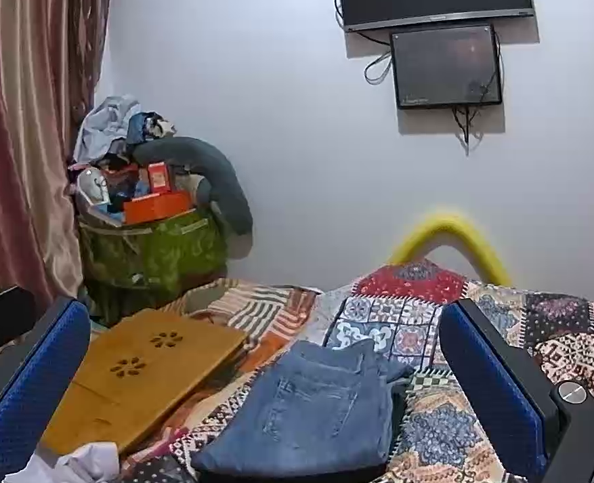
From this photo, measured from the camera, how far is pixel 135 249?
5.232ft

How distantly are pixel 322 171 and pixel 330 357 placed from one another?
111.2 cm

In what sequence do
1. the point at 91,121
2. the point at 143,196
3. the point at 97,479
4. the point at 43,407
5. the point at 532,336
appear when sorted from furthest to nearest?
the point at 91,121, the point at 143,196, the point at 532,336, the point at 97,479, the point at 43,407

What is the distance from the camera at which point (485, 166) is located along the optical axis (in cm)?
140.6

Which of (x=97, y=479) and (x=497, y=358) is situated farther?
(x=97, y=479)

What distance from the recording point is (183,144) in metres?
1.659

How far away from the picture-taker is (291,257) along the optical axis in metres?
1.850

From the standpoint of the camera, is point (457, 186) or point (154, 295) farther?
point (154, 295)

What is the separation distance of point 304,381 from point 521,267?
1222mm

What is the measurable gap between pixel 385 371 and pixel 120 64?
2036mm

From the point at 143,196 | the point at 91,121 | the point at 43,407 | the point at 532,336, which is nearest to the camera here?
the point at 43,407

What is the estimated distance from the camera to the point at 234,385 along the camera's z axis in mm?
724

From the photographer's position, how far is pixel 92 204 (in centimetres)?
163.6

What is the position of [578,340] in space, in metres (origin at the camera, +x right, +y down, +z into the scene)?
(0.479, 0.183, 0.582)

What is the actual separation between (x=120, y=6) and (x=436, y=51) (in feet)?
5.394

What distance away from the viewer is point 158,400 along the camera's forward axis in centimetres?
70.6

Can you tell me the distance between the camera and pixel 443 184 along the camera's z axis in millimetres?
1493

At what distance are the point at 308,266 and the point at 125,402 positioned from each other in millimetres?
1214

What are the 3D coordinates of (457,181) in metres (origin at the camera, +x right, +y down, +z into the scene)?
(0.601, -0.210, 1.467)

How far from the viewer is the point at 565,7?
1084mm

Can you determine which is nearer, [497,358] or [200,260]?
[497,358]

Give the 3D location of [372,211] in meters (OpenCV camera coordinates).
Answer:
(0.301, -0.117, 1.637)

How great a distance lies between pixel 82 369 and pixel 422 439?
674mm
